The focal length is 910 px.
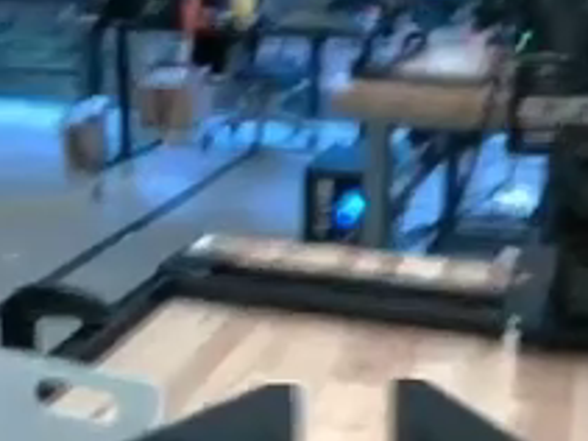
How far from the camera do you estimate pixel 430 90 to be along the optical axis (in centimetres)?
216.3

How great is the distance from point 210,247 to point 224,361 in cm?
25.0

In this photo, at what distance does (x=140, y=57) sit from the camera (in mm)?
4740

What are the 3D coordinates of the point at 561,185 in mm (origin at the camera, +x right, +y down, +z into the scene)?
(205, -26, 705)

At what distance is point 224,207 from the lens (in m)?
3.797

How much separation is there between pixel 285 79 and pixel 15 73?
1.543 m

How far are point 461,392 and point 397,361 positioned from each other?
0.064 meters

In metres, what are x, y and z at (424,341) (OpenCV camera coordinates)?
(0.107, 0.100, 0.743)

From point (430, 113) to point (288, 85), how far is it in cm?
257.6

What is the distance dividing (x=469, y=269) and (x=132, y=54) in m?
4.072

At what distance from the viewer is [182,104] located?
476.3 cm

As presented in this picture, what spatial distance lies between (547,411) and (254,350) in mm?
230

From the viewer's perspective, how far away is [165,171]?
4519 mm

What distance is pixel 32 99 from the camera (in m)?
5.006

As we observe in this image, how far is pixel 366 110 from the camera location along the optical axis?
2.187 metres

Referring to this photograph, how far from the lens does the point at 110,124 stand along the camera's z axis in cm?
468.4

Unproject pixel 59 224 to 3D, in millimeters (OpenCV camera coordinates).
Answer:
(-970, 19, 3702)

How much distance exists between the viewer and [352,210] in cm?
286.3
